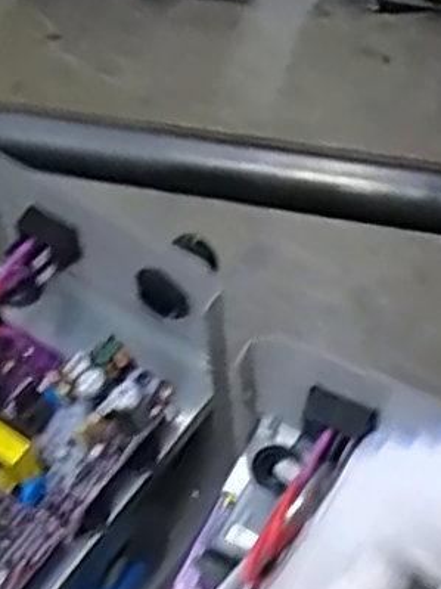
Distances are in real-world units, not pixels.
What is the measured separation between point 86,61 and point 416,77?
0.302 m

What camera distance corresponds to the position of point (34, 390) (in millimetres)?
430

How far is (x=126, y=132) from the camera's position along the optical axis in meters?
0.800

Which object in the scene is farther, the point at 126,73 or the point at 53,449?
the point at 126,73

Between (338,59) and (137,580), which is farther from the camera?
(338,59)

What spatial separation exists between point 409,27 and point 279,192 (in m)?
0.214

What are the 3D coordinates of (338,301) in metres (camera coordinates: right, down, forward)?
(0.086, 0.005, 0.666)

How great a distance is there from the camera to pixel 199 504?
22.53 inches

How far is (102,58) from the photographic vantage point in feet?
2.761

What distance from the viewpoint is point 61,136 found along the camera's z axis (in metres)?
0.814

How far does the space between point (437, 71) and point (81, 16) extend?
341 mm

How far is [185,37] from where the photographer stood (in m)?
0.836

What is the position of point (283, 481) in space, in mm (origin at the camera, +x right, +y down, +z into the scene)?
(30, 87, 434)

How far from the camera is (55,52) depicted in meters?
0.861

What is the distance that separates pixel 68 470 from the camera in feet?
1.386

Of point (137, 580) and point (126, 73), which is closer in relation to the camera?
point (137, 580)

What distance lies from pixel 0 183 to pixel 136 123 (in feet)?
1.120

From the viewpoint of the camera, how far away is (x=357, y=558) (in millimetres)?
228

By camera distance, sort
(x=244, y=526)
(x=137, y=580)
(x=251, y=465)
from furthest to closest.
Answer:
(x=137, y=580), (x=251, y=465), (x=244, y=526)

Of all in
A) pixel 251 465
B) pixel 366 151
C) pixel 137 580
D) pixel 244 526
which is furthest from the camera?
pixel 366 151

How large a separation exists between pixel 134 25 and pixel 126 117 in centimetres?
11.5

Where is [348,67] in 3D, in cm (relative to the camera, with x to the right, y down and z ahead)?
(11.7, -20.7, 82.8)

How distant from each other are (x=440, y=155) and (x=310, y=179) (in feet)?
0.360
